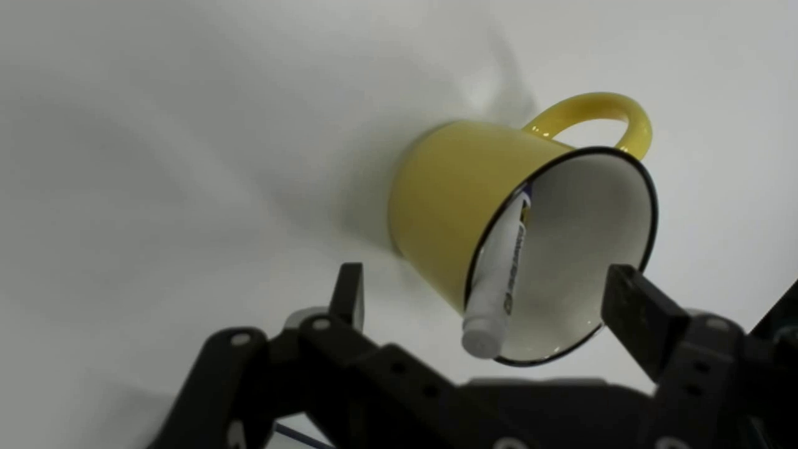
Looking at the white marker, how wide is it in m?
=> 0.015 m
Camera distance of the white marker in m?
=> 0.163 m
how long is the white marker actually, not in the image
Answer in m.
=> 0.055 m
